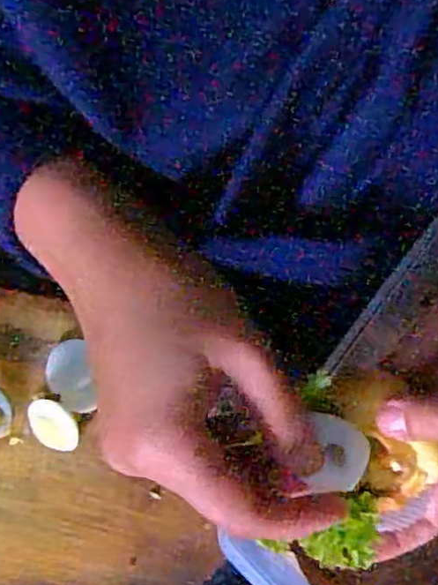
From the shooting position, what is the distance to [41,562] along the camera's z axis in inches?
14.50

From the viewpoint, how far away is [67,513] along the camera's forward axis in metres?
0.374

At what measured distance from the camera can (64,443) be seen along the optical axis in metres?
0.378

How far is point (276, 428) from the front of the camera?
23.5cm

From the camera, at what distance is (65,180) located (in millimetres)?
252

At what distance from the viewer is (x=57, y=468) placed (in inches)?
14.95

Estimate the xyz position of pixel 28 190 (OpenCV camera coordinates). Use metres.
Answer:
(-0.069, -0.037, 0.248)

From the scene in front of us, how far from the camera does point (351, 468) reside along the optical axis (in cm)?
25.3

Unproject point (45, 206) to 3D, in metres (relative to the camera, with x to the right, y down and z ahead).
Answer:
(-0.064, -0.031, 0.252)

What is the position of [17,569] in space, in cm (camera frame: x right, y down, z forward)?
(-11.3, 15.8, 36.9)

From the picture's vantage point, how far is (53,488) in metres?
0.378

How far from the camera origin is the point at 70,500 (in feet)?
1.230
